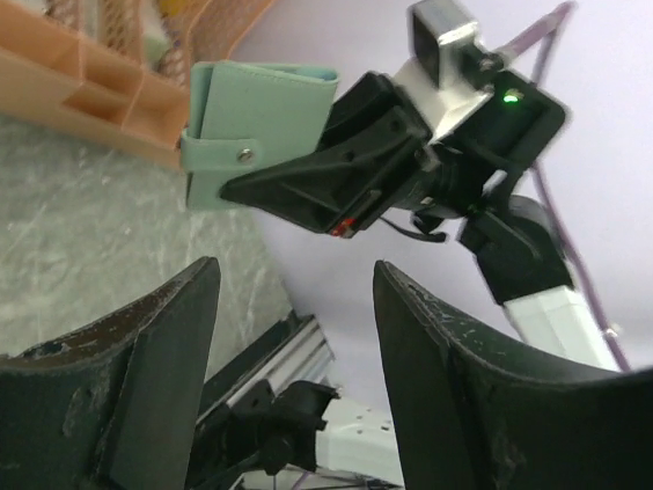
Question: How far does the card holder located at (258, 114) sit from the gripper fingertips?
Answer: Estimated at 12.4 centimetres.

